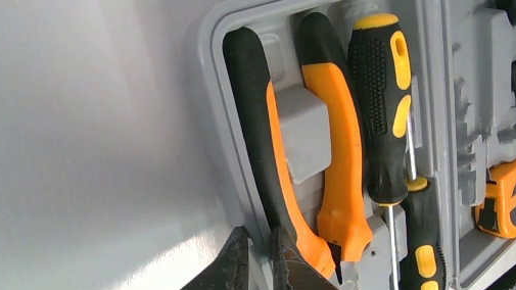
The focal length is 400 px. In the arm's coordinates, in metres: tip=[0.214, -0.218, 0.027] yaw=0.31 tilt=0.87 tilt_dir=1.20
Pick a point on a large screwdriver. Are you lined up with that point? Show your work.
Large screwdriver: pixel (378, 52)
Where the gripper would land if it went straight down: (260, 238)
Offset right in the picture ≈ 0.048 m
Offset up in the picture ≈ 0.068 m
Picture right, in the arm's axes = (cos(yaw), sin(yaw)) = (cos(0.31), sin(0.31)) = (0.952, 0.305)
Picture up, in the arm's axes = (-sin(yaw), cos(yaw)) = (-0.305, 0.952)
Move = offset right × picture right + offset up × picture up = 0.048 × (0.952, 0.305) + 0.068 × (-0.305, 0.952) = (0.025, 0.079) m
Target = tip + move = (0.214, -0.218) + (0.025, 0.079) = (0.239, -0.139) m
Distance to move = √(0.025² + 0.079²) = 0.083 m
Lined up (within 0.02 m)? 0.083 ≥ 0.02, so no
